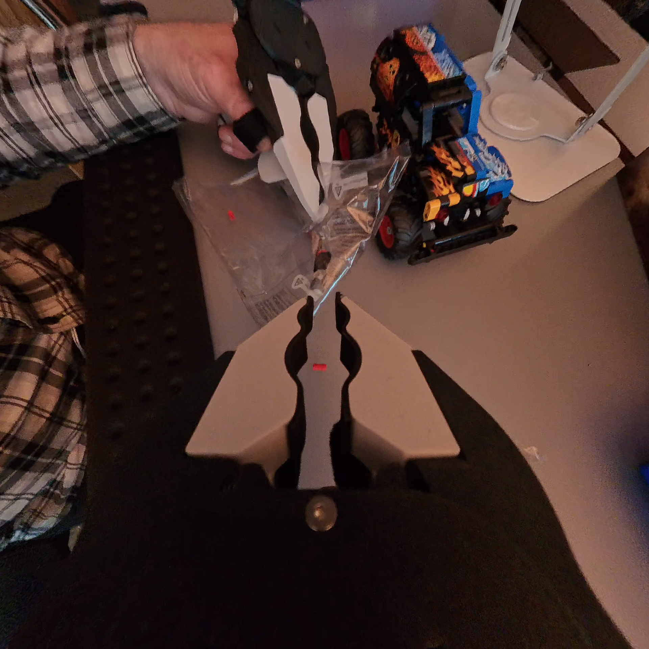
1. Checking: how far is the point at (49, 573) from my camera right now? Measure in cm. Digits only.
26.4
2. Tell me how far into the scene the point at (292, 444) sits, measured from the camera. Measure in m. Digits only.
0.072
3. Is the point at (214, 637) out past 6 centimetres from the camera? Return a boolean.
false
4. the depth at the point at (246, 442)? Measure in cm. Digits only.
6.5
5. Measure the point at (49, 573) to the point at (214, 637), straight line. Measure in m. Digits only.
0.393
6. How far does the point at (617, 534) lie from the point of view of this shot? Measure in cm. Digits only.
20.5
